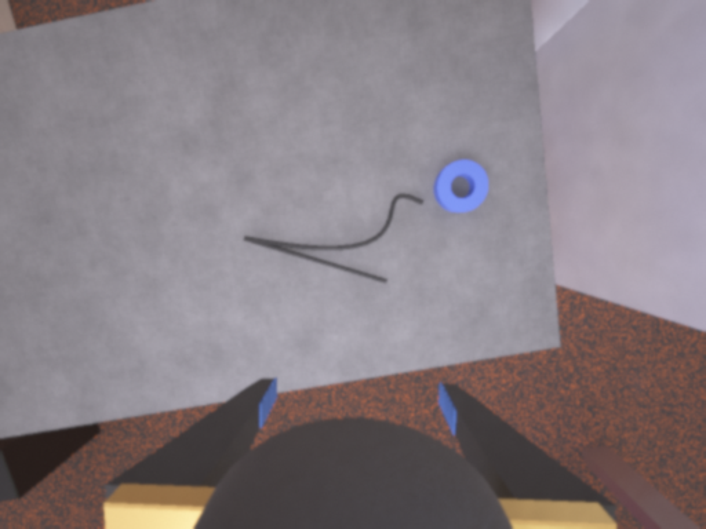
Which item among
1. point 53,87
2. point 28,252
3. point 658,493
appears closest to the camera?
point 53,87

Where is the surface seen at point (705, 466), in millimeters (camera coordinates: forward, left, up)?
(1458, -1722, -987)

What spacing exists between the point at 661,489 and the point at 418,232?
212.9 centimetres

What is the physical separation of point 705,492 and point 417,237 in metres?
2.286

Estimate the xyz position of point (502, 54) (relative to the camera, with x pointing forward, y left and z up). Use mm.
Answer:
(387, -194, 273)

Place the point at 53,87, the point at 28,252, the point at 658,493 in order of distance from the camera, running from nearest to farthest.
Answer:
1. the point at 53,87
2. the point at 28,252
3. the point at 658,493

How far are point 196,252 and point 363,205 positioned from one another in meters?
0.248

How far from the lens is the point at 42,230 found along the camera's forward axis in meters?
0.426

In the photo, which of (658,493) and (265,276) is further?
(658,493)

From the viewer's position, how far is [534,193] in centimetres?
41.2

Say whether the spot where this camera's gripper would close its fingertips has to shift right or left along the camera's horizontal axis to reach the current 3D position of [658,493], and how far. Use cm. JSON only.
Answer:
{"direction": "right", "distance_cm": 121.3}

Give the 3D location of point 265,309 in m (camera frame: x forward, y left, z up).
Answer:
(0.440, 0.129, -0.066)

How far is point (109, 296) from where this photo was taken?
43.9cm

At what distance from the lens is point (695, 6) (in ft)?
1.247

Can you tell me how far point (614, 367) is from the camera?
4.556 ft

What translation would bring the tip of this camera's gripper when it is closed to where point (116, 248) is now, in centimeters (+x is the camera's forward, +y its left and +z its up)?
(29.4, 34.2, 7.9)

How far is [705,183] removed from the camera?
15.88 inches

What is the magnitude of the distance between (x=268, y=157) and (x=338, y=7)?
20.8 centimetres

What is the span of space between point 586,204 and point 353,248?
52.6 cm

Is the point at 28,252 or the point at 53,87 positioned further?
the point at 28,252

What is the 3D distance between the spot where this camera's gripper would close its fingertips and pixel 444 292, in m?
0.327

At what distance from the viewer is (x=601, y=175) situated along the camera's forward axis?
1.854 ft

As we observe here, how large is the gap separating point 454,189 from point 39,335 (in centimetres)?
64.8

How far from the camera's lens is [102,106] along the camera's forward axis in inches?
15.79

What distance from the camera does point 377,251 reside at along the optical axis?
1.397 ft
